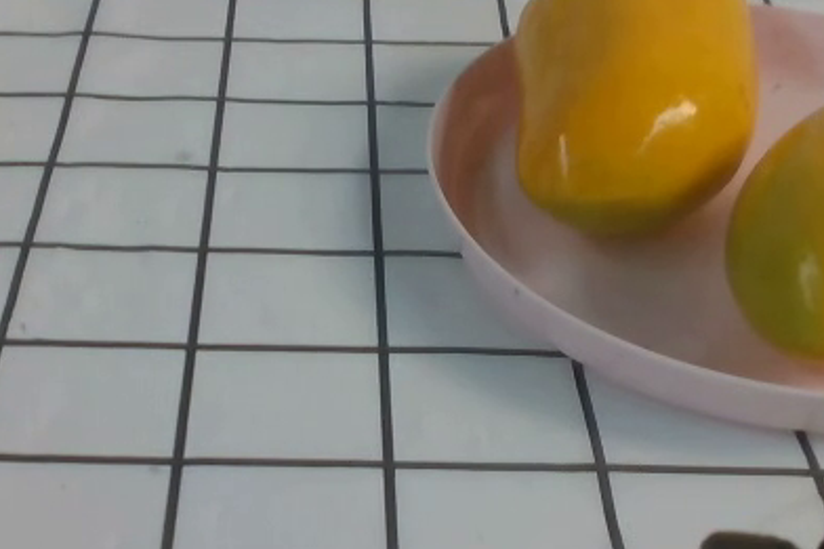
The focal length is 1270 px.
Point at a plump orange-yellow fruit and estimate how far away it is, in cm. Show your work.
Location: (637, 57)
Endpoints: (522, 87), (756, 82)
Span in the image = sqrt((756 - 522)^2 + (87 - 82)^2) = 234 px
Physical span: about 5.7 cm
Depth = focal length * physical span / span in the image = 1270 * 5.7 / 234 = 30.9 cm
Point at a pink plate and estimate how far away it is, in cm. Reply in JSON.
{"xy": [637, 310], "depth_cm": 31.7}
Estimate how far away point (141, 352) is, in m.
0.310
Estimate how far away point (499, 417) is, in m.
0.293
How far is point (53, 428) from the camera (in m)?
0.291
